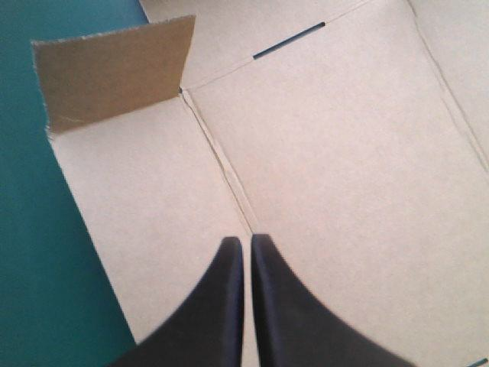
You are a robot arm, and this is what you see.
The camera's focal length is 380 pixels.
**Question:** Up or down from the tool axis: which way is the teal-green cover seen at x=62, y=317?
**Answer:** down

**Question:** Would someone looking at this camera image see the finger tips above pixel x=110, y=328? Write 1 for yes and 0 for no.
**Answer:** 1

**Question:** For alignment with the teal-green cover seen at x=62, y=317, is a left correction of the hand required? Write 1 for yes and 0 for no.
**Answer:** 1

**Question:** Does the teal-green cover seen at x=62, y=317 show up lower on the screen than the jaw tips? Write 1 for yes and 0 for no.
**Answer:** 1

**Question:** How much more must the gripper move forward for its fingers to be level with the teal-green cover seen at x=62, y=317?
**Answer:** ~12.4 cm

